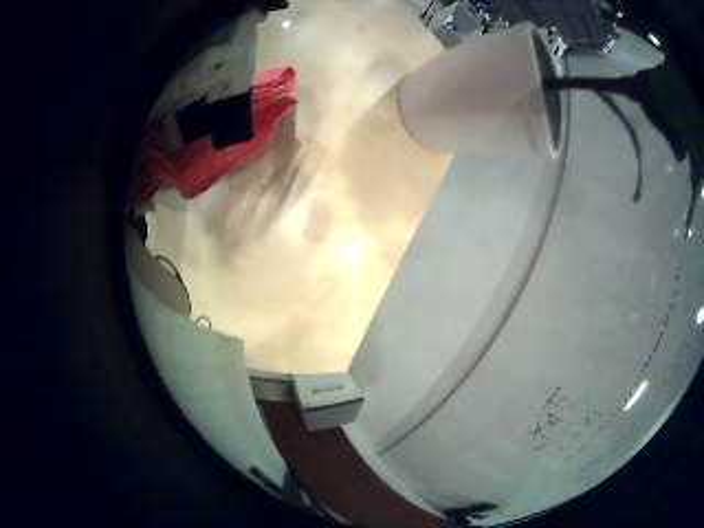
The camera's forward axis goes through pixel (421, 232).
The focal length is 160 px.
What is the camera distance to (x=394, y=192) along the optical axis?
27.4 cm

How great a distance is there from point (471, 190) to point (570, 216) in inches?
18.32

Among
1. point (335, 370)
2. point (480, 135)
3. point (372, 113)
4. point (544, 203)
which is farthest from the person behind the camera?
point (544, 203)

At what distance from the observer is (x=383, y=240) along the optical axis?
289 mm

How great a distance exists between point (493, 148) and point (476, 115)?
0.060m

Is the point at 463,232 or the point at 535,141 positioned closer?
the point at 535,141

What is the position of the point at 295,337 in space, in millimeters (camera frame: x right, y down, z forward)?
(-229, 191, 218)

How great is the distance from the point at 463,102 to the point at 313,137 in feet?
0.615

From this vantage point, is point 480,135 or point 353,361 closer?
point 480,135

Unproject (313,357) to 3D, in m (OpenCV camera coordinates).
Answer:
(-0.227, 0.260, 0.248)

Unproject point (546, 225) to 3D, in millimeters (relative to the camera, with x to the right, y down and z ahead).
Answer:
(480, -27, 543)

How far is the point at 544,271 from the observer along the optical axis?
1.646 ft

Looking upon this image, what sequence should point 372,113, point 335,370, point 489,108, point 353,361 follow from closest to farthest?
1. point 489,108
2. point 372,113
3. point 335,370
4. point 353,361

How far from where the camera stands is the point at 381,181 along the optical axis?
9.95 inches

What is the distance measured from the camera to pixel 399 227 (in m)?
0.302

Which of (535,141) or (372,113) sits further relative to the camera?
(372,113)

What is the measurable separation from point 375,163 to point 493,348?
70.7 cm

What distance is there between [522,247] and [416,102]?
608 mm

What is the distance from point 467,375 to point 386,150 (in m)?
0.821

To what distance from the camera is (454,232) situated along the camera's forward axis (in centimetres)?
78.9

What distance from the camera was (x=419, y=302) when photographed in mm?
787

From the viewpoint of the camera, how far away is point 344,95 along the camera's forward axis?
17.1 centimetres

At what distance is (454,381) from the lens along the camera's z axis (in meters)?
0.554
